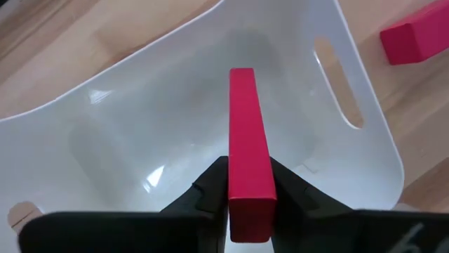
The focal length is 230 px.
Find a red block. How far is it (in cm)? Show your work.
Position in the image: (247, 140)
Edges: (229, 155), (269, 155)
Size in the image = 269 - 229 = 40 px
Physical size ≈ 1.6 cm
Distance = focal length * physical size / size in the image = 230 * 1.6 / 40 = 9.2 cm
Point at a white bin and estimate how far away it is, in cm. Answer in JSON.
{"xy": [175, 120], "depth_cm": 18.3}
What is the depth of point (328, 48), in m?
0.18
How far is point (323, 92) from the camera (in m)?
0.19
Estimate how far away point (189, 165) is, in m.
0.19
